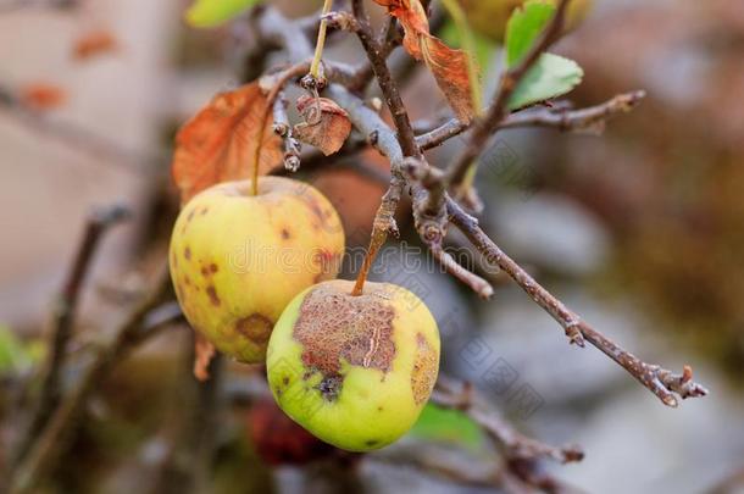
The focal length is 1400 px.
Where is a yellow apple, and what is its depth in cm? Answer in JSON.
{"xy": [250, 257], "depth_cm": 43.9}
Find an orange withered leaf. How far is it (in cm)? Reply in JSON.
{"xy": [225, 142], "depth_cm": 50.5}
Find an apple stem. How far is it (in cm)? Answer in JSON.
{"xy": [265, 118], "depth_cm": 45.1}
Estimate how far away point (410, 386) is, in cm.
41.5
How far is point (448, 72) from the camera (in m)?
0.42
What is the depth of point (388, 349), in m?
0.41
